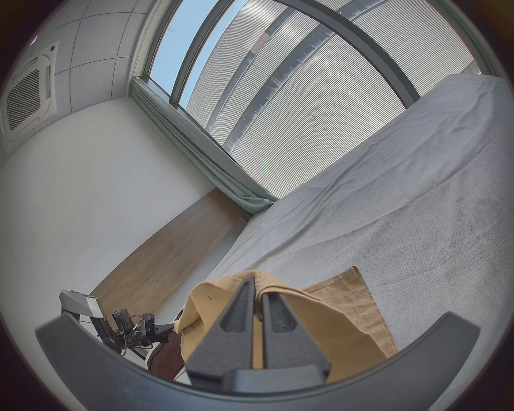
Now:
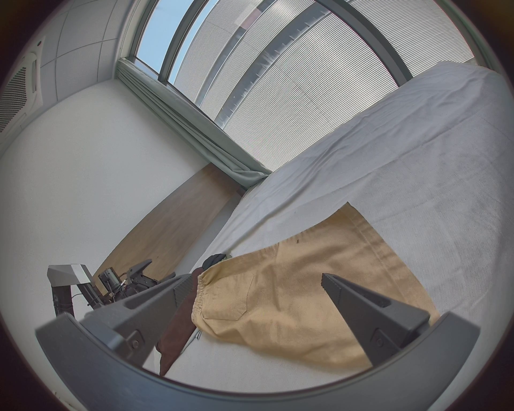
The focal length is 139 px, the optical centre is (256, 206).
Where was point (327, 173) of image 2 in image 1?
[332, 212]
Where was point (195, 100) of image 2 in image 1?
[206, 124]
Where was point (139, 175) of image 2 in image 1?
[145, 196]
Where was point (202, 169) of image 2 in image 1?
[208, 194]
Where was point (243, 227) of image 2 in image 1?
[244, 260]
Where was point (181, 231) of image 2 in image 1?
[183, 256]
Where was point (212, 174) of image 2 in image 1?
[217, 199]
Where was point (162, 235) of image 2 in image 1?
[164, 259]
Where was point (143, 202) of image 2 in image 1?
[148, 224]
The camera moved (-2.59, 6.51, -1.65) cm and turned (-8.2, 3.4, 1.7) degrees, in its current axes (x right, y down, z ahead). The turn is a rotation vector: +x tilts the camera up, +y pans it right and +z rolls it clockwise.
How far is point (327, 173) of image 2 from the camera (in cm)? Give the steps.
Match in image 1: (332, 212)
Lens distortion: too large to triangulate
Estimated depth ≈ 43.6 cm
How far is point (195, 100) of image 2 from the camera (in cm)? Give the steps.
Match in image 1: (206, 124)
Lens distortion: too large to triangulate
Estimated depth ≈ 109.1 cm
